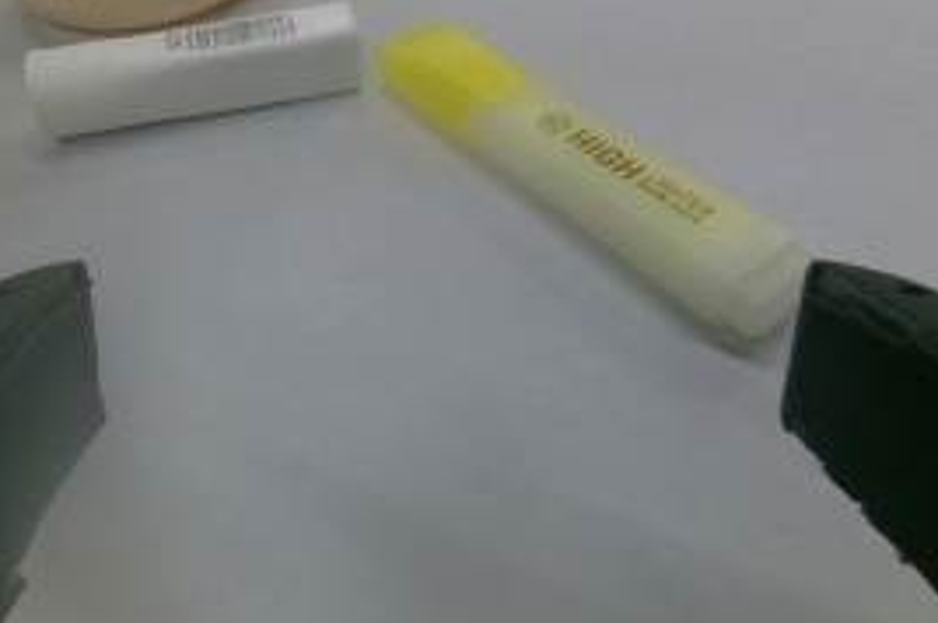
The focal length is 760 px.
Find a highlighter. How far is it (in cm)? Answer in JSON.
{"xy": [708, 250], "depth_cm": 14.5}
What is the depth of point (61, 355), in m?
0.081
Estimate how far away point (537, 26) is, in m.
0.232
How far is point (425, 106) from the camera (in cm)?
19.9
